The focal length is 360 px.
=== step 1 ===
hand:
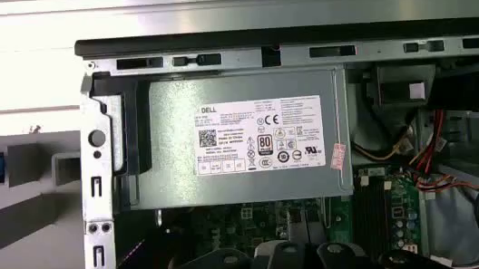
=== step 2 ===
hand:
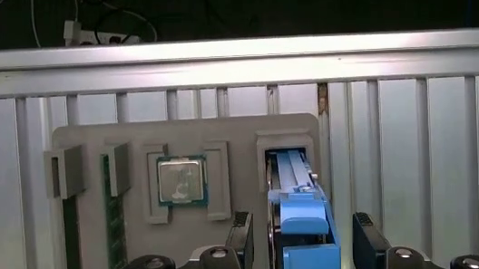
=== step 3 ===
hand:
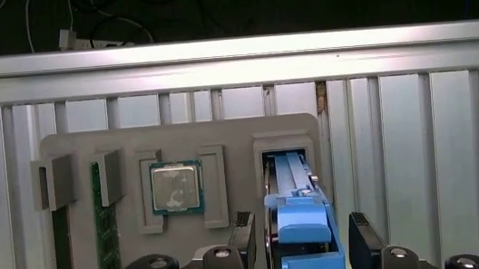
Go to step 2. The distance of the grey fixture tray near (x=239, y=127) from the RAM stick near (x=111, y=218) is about 11.2 cm.
